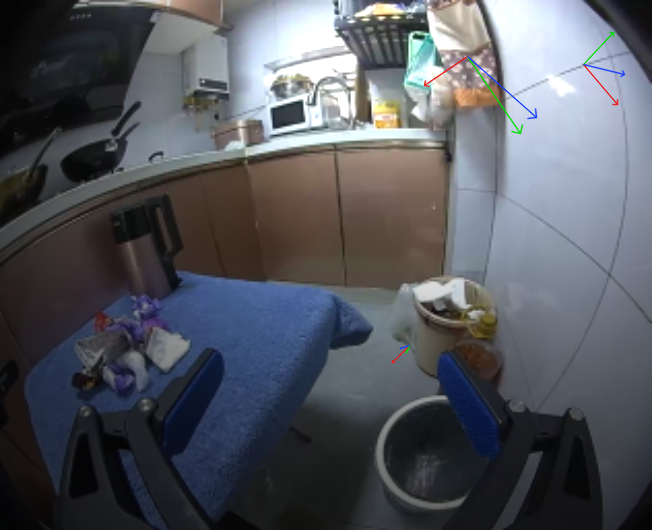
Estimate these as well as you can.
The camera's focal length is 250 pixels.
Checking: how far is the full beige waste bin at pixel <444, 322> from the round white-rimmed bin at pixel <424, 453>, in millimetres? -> 357
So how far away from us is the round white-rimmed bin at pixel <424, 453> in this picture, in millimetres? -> 465
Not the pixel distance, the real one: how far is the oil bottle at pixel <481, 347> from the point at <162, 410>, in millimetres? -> 743
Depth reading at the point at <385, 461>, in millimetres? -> 343
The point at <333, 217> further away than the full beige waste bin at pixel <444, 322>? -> yes
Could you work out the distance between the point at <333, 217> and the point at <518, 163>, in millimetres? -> 781
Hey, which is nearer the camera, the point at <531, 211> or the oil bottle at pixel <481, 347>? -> point at <531, 211>
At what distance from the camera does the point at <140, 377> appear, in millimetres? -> 268
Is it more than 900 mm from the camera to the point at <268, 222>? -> yes
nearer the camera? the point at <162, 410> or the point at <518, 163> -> point at <162, 410>
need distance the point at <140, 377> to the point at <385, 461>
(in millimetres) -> 417
